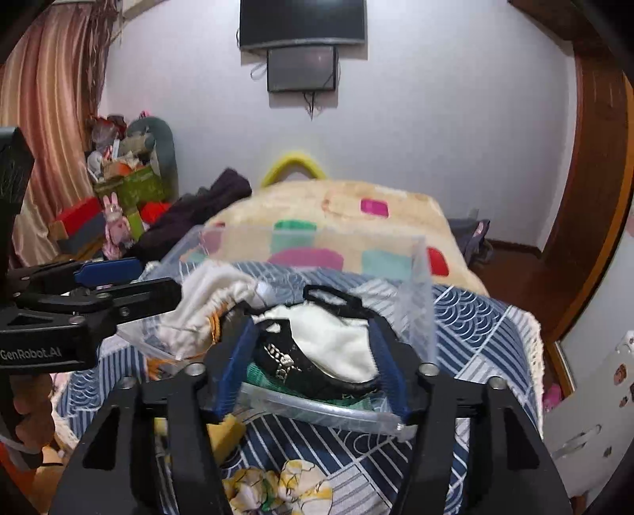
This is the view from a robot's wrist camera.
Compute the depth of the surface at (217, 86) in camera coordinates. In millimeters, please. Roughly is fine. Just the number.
1190

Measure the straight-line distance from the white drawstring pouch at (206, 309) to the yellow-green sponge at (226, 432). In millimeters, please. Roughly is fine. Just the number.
98

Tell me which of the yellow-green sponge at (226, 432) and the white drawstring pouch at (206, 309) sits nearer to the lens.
yellow-green sponge

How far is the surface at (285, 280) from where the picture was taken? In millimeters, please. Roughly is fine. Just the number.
284

